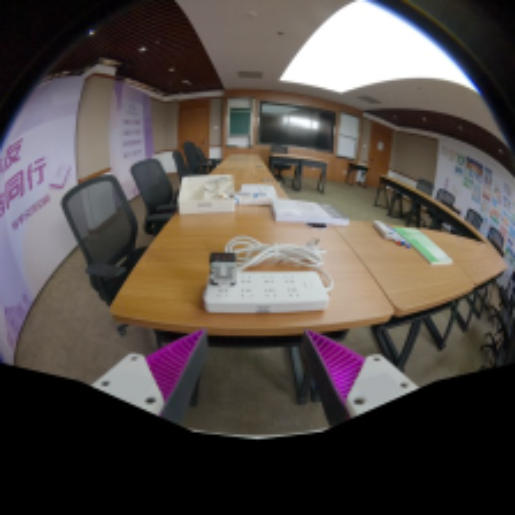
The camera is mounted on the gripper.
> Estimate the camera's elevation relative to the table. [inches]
10.5 in.
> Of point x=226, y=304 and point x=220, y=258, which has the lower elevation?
Point x=226, y=304.
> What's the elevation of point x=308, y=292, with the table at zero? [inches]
1.1 in.
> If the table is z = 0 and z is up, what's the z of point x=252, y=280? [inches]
1.1 in.
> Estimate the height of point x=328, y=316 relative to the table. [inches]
0.0 in.
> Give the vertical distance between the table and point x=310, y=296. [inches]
1.1 in.
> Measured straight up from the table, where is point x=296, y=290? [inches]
1.1 in.
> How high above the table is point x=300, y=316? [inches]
0.0 in.
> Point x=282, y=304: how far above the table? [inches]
0.8 in.
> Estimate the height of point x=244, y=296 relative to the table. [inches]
1.1 in.
